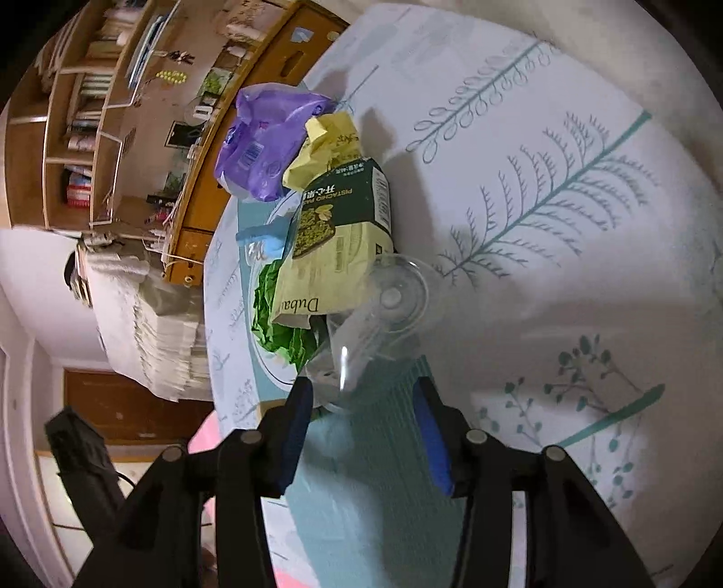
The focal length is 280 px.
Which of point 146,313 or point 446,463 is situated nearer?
point 446,463

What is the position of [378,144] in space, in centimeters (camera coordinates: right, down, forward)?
(1.2, -12.5, 18.2)

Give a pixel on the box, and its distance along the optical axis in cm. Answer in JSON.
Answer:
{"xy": [339, 235], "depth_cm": 14.9}

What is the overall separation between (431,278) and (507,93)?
125mm

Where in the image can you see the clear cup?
[371,316]

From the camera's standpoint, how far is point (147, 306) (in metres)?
1.019

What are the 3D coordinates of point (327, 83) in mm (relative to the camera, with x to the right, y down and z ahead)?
(-43, -276, 251)

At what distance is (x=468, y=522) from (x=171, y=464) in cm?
8.1

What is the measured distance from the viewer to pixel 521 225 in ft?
0.363

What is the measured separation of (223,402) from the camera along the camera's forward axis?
41.4 centimetres

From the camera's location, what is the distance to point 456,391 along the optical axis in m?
0.131

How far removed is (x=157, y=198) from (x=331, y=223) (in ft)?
4.654

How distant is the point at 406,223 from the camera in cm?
16.1

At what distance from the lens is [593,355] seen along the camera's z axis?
8.4 centimetres

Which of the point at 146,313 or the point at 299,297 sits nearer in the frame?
the point at 299,297

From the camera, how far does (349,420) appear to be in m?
0.186

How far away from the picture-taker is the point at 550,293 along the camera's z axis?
0.101m

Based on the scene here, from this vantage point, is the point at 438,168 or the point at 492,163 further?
the point at 438,168

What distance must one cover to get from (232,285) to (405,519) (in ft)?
1.242
